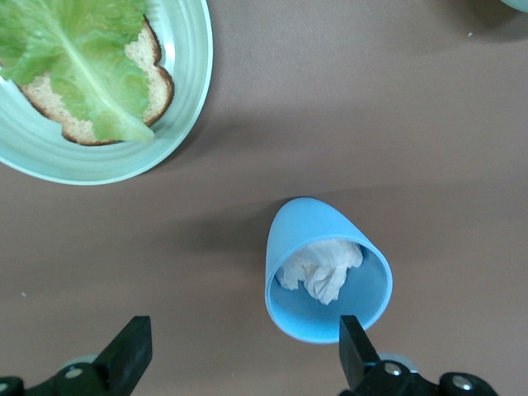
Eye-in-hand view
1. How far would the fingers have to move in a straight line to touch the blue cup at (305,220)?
3.4 in
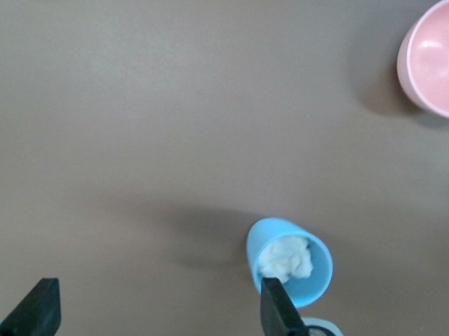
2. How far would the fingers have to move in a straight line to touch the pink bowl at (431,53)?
17.5 in
